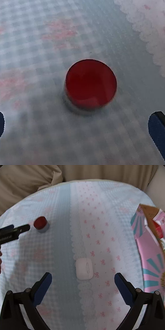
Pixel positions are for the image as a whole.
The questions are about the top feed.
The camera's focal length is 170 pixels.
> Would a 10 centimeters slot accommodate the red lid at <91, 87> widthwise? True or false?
true
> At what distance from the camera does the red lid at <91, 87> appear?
approx. 17.2 centimeters
